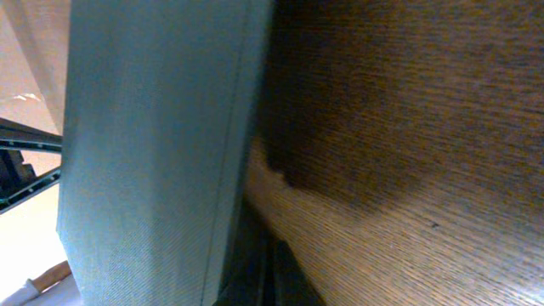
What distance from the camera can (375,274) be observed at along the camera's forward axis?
102 millimetres

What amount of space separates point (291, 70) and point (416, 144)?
0.047 m

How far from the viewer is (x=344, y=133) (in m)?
0.090

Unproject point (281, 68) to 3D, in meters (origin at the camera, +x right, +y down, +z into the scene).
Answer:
(0.004, -0.030, 0.099)

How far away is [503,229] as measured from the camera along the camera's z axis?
2.63 inches

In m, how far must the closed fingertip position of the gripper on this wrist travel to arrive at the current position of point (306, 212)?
0.029

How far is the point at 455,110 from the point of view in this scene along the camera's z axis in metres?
0.065

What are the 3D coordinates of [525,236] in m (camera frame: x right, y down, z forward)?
(0.060, 0.020, 0.064)

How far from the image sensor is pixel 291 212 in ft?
0.412

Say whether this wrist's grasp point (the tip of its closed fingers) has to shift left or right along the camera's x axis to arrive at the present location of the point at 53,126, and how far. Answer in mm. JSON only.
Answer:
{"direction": "left", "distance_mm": 621}

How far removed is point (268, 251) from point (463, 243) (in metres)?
0.056

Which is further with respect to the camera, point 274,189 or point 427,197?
point 274,189

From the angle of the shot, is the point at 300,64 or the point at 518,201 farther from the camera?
the point at 300,64

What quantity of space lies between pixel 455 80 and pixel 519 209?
33mm

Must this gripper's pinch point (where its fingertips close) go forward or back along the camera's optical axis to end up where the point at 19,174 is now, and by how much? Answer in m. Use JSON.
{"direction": "forward", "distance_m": 0.118}

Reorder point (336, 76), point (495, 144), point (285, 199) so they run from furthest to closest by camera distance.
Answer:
point (285, 199), point (336, 76), point (495, 144)

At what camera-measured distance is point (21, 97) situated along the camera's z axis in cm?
72.6

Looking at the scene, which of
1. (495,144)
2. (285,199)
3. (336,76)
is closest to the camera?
(495,144)

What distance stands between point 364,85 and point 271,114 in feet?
0.137

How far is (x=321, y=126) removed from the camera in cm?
9.6

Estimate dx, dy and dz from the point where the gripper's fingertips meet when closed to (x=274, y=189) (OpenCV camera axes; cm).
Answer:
(0.2, -1.8, 3.4)

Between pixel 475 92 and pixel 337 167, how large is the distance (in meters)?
0.046

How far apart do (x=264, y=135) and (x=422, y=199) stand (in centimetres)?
6.5

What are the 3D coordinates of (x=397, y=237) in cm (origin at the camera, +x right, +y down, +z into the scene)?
(4.2, 2.8, 9.0)

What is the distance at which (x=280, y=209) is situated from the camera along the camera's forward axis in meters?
0.131

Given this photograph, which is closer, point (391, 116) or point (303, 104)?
point (391, 116)

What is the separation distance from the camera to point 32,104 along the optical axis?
2.438 ft
